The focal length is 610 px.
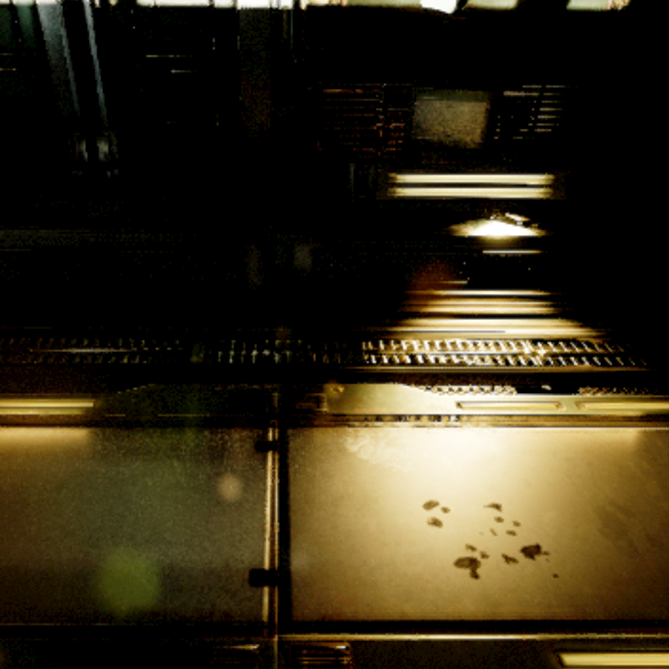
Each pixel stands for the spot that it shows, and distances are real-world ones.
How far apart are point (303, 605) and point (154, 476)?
44.5 inches

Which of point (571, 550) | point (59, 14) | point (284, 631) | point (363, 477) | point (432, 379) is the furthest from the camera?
point (59, 14)

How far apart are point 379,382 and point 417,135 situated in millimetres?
2683

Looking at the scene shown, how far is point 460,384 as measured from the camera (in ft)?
13.7

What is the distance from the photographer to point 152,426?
3.48 meters

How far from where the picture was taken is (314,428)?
3.56m

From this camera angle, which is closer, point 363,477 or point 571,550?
point 571,550

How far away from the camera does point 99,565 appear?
256 cm

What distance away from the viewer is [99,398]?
3.63 metres

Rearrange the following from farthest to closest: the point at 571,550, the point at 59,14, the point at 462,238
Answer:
the point at 59,14
the point at 462,238
the point at 571,550

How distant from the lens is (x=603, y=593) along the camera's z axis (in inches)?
103

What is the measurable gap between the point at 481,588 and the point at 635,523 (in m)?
0.96

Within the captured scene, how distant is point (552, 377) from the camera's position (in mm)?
4206

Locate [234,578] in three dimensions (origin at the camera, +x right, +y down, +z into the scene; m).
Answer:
(-0.45, 1.10, 2.55)

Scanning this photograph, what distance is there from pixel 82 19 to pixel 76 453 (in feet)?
14.2

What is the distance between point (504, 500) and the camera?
3112 millimetres

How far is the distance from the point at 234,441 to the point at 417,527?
1146 millimetres

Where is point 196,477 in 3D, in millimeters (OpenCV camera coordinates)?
(-742, 783, 3113)

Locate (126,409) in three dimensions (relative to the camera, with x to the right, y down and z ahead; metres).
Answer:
(-1.26, 0.47, 3.54)

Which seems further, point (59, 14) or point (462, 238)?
point (59, 14)

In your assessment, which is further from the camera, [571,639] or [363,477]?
[363,477]

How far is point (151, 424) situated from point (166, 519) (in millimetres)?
802

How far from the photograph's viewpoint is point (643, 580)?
2.71m
